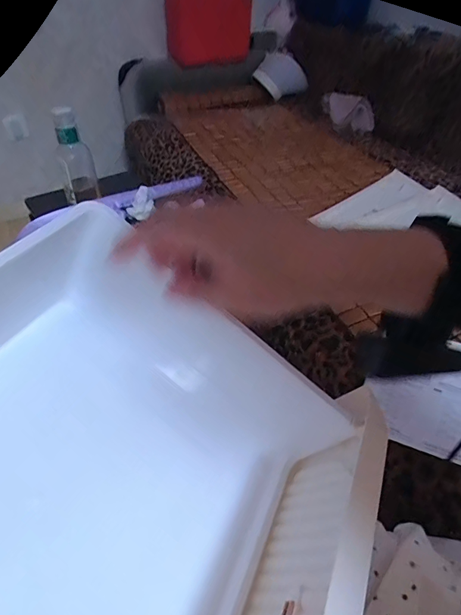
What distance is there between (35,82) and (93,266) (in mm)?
1685

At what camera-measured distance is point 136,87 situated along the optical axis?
1612mm

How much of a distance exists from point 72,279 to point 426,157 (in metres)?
1.171

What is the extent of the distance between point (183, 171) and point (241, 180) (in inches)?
7.89

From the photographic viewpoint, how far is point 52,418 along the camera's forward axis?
12.80 inches

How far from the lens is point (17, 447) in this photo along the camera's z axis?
0.307 meters

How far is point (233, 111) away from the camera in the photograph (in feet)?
4.976

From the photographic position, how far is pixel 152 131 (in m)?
1.404

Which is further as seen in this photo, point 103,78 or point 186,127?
point 103,78

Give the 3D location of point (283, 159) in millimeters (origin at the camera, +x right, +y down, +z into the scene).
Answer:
(152, -422, 1149)

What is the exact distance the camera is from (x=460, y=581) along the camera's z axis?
1.266ft

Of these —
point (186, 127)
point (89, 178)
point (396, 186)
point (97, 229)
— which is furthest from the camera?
point (186, 127)

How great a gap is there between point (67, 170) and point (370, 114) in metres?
1.012

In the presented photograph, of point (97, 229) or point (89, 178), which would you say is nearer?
point (97, 229)

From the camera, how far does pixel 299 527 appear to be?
319 mm

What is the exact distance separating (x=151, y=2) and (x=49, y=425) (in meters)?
1.678

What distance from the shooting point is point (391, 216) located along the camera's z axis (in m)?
0.930

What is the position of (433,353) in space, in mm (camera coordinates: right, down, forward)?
(132, 30, 262)

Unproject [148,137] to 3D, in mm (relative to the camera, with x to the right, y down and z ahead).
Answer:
(-288, -598, 1417)

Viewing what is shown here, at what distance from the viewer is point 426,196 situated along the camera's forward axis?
36.59 inches

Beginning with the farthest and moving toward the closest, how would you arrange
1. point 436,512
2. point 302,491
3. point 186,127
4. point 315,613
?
1. point 186,127
2. point 436,512
3. point 302,491
4. point 315,613

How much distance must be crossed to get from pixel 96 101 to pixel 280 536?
1.755 metres

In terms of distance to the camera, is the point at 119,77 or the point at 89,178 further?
the point at 119,77
